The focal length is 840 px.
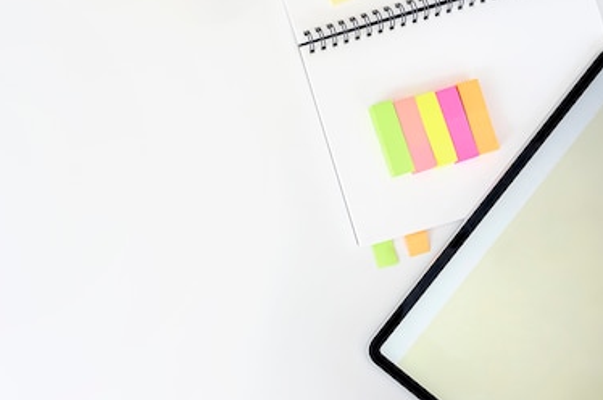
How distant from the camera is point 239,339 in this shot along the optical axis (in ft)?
2.46

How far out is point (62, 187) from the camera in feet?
2.44

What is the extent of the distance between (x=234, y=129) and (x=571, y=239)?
12.7 inches

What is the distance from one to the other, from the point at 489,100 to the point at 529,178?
3.1 inches

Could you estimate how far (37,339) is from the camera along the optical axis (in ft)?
2.40

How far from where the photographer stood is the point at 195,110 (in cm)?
76

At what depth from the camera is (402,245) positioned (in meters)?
0.77

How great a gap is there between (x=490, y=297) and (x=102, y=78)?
1.33ft

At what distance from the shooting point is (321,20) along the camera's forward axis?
0.77 metres

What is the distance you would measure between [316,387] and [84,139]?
31cm

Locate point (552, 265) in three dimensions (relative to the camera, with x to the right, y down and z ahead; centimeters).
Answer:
(23, 6, 78)

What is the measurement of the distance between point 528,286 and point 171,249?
0.32 metres

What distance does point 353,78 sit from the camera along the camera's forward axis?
77 centimetres

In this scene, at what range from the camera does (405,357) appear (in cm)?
76

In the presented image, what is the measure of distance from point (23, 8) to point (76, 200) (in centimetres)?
18

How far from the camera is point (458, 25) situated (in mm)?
788

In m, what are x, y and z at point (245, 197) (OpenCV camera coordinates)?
(-0.05, 0.00, 0.76)

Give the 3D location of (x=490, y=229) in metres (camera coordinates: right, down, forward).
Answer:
(0.17, 0.03, 0.78)
